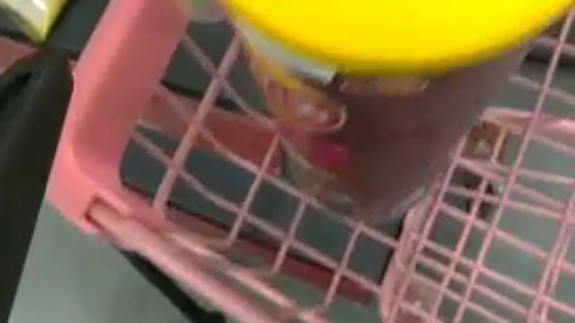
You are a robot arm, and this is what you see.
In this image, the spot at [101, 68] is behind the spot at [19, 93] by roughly 10 centimeters.
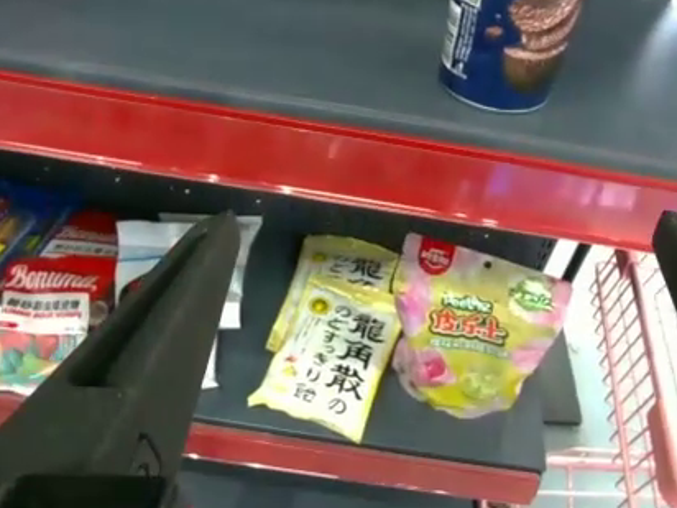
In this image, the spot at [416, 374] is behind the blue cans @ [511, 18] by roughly 34 centimeters.
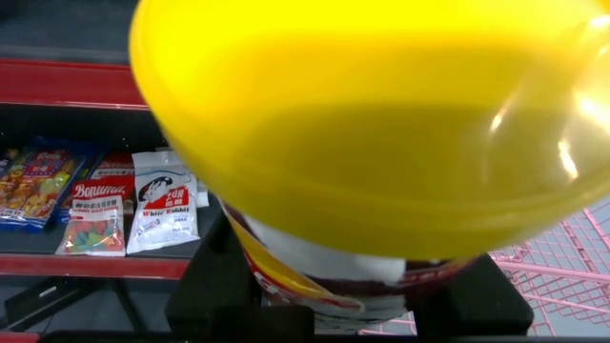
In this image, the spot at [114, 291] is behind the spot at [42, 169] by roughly 25 centimeters.
